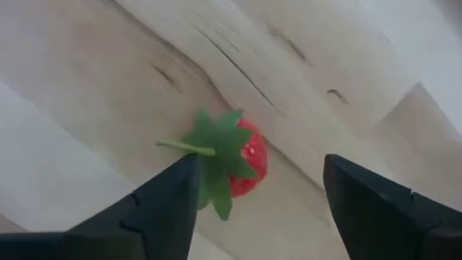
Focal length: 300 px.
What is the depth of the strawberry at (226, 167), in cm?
13.3
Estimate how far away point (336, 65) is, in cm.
14.5
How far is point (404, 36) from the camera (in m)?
0.150
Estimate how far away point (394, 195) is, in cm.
7.4
